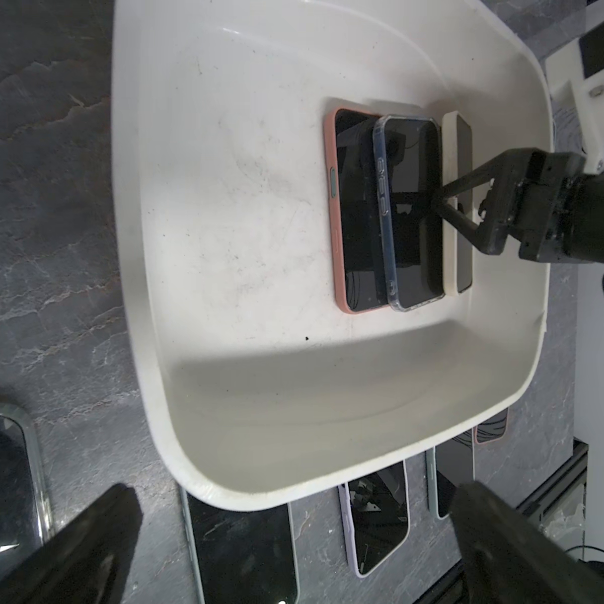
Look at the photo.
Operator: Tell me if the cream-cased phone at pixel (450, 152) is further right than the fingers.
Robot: Yes.
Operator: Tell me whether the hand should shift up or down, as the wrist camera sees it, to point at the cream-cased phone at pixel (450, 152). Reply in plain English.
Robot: Up, as the camera sees it.
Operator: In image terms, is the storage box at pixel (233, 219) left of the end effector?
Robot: Yes.
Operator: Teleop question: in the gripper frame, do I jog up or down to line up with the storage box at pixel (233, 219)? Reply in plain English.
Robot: Move the gripper up.
